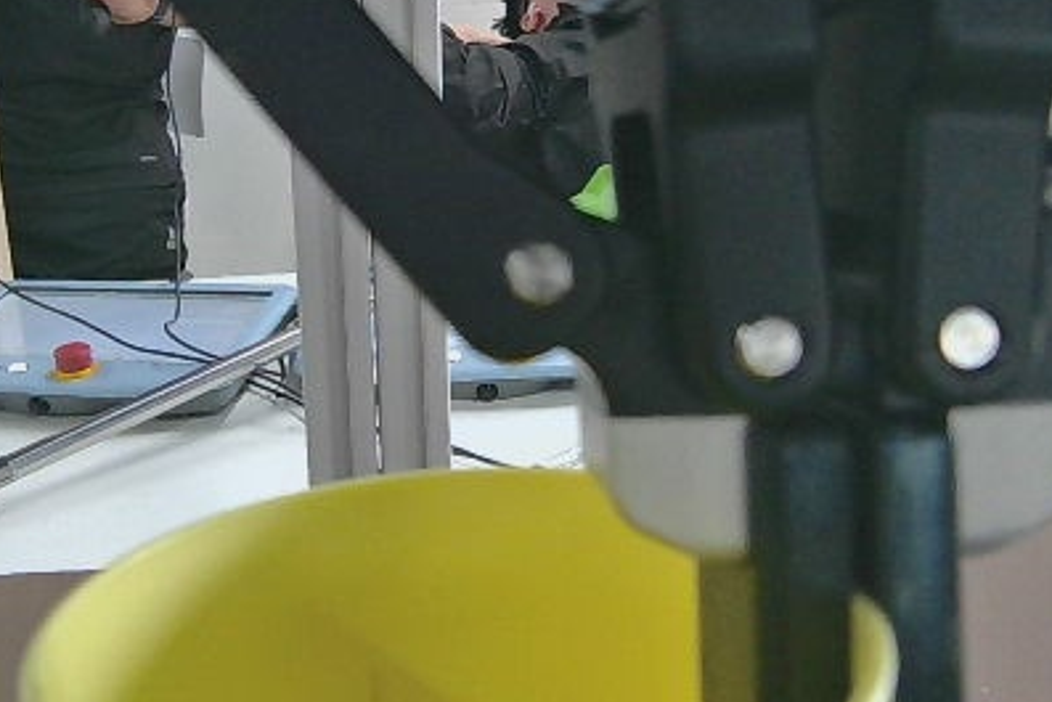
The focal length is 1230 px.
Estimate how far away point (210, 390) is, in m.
0.933
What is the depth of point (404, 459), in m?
0.528
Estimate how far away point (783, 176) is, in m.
0.113
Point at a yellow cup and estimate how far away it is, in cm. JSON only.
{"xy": [446, 650], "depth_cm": 14.9}
